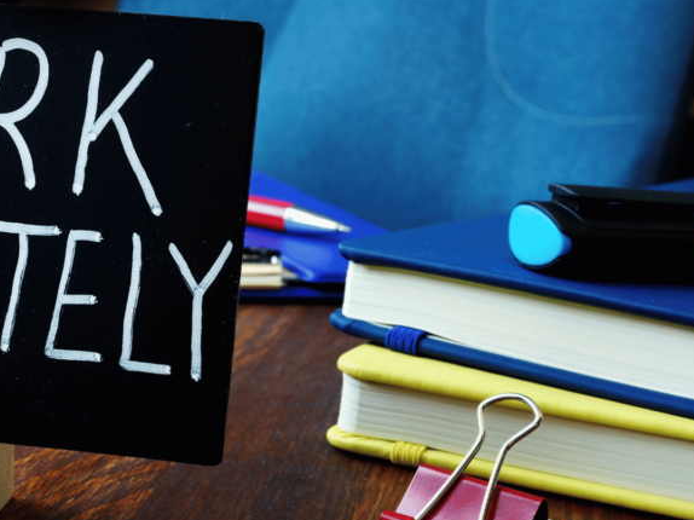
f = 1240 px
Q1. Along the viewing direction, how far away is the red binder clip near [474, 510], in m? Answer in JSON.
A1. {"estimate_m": 0.213}

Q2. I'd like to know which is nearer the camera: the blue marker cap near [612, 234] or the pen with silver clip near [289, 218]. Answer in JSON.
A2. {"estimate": "blue marker cap"}

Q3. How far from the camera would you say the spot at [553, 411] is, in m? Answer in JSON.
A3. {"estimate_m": 0.230}

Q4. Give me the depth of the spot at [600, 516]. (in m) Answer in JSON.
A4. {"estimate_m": 0.228}

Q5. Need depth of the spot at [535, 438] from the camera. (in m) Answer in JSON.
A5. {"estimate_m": 0.235}

